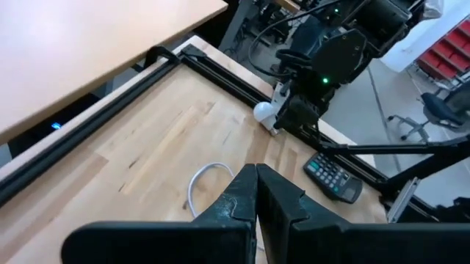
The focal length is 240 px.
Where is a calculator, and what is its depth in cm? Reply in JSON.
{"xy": [340, 185], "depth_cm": 62.0}
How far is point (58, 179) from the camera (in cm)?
34.9
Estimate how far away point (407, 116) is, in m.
4.172
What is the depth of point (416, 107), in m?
4.696
